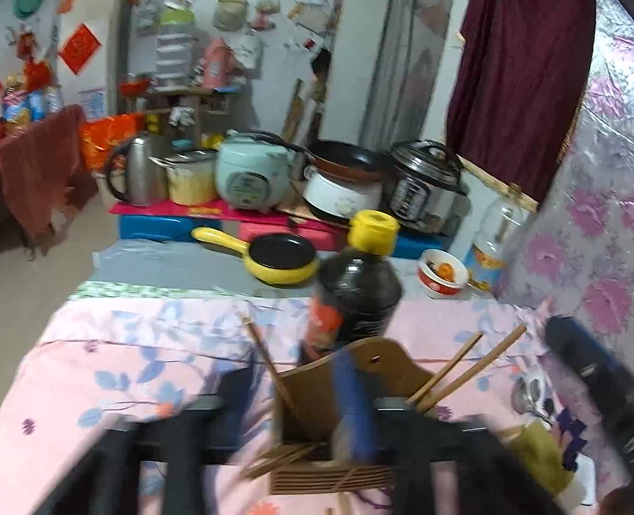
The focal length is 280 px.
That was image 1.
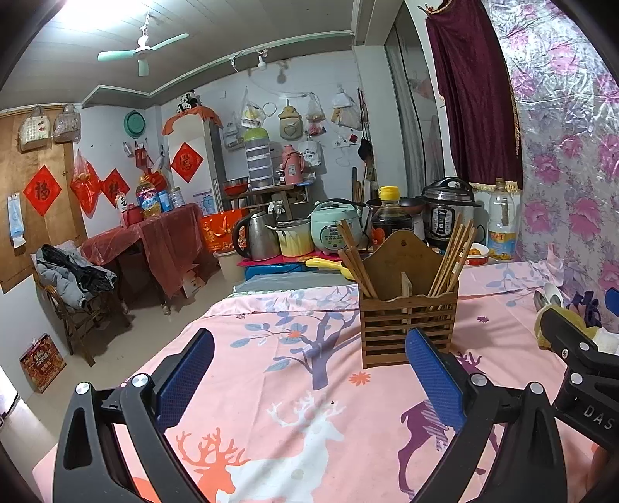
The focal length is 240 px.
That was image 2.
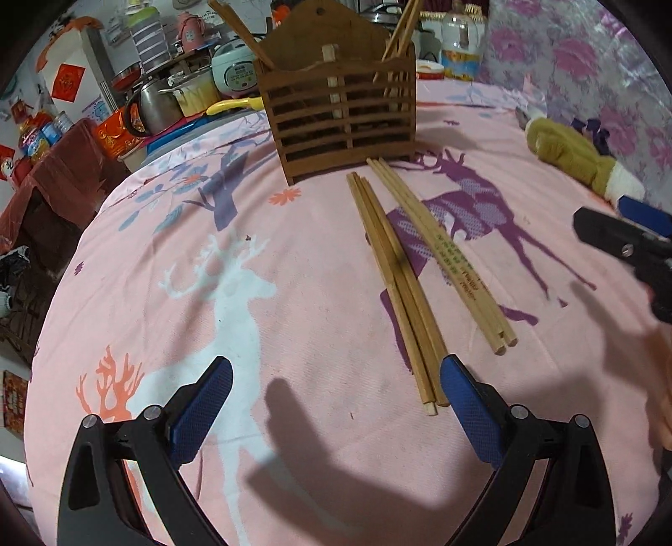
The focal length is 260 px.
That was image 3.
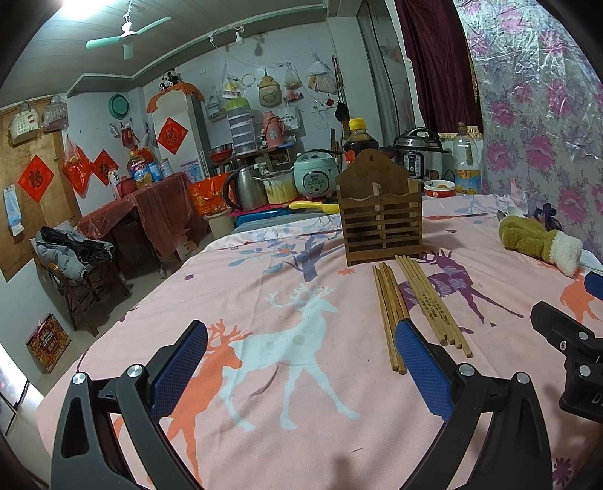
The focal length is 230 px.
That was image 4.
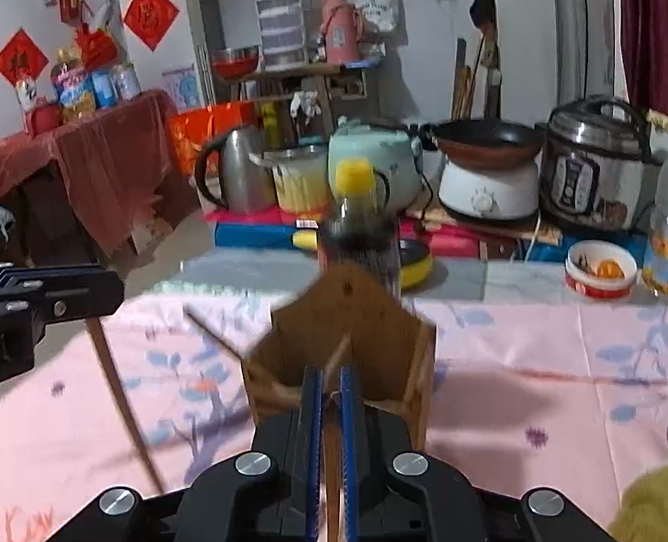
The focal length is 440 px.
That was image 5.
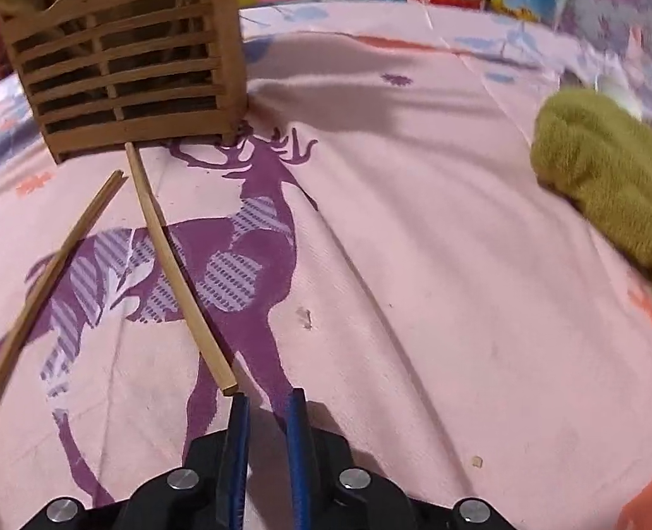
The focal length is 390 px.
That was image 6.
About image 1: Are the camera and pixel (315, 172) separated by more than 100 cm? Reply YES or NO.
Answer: NO
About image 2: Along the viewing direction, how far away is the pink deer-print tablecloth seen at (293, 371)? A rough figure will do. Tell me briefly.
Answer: Around 34 cm.
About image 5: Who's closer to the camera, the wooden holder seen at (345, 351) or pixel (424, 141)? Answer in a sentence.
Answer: Pretty sure it's the wooden holder seen at (345, 351).
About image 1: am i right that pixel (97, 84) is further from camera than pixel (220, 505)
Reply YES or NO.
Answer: YES
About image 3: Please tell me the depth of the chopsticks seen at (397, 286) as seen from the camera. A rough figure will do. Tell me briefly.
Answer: Looks like 15 cm.
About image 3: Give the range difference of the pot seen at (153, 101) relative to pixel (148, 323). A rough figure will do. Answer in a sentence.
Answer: The pot seen at (153, 101) is 38 cm farther back.
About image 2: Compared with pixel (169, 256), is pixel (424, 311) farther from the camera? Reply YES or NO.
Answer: NO
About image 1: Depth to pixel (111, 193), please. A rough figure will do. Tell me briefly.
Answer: 69 cm, roughly.
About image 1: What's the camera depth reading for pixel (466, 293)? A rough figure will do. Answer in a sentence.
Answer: It's about 58 cm away.
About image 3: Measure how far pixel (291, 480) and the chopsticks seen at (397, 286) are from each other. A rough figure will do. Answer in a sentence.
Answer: That's roughly 12 cm.
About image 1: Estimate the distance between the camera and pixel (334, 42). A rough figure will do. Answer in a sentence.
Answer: That's 155 cm.
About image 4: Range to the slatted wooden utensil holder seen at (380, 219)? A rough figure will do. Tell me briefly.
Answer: Around 37 cm.
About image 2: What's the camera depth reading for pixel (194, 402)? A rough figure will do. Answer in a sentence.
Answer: I'd say 28 cm.
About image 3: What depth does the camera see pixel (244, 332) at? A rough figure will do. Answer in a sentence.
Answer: That's 15 cm.
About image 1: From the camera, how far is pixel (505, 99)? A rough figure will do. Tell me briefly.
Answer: Maybe 60 cm.
